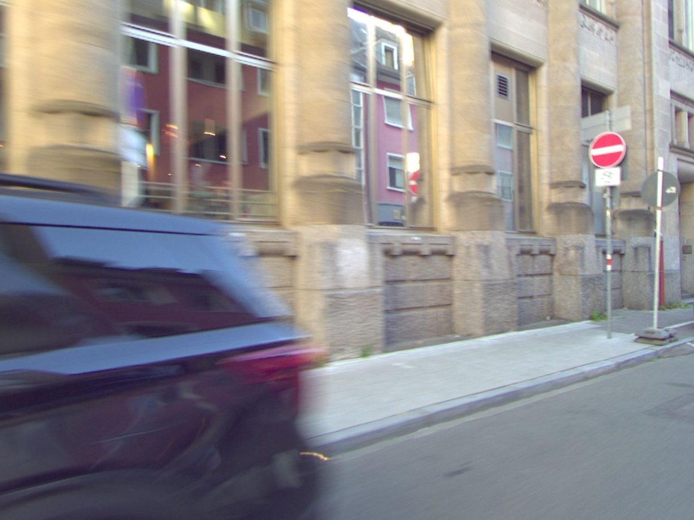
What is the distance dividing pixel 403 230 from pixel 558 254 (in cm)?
438

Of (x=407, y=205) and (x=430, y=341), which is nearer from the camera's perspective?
(x=430, y=341)

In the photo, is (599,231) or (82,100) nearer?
(82,100)

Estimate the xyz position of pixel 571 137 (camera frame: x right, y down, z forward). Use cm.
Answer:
(482, -253, 1208)

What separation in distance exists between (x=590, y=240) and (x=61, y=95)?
10.7 metres

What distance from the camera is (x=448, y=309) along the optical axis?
9.71m

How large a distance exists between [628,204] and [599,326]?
5.03 metres

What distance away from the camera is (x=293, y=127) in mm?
7799

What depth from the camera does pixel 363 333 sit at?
25.1 feet

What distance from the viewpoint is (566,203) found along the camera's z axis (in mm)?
11948

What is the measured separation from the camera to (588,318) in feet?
38.5

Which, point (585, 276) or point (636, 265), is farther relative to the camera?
point (636, 265)

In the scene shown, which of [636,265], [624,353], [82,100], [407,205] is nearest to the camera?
[82,100]

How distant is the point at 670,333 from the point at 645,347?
34.1 inches

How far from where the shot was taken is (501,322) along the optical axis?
32.0 feet

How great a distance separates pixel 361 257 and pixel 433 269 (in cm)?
222

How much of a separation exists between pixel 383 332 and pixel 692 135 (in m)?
13.6

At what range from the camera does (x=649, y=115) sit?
14.5 m

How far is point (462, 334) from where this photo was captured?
943 cm

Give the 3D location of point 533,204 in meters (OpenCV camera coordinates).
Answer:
(4.12, -1.20, 12.46)

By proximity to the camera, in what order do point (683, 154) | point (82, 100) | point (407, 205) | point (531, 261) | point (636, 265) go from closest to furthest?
point (82, 100) → point (407, 205) → point (531, 261) → point (636, 265) → point (683, 154)

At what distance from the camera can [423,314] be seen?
933 centimetres

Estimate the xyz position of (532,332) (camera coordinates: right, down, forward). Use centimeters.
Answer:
(324, 122, 985)
